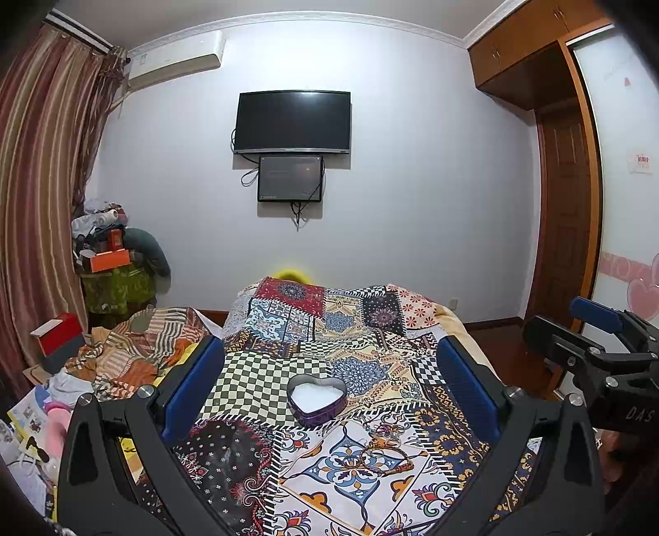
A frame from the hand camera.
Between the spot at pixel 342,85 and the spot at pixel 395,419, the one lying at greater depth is the spot at pixel 342,85.
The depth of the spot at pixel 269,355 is 1.7 ft.
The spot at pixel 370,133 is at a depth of 4.9 ft.
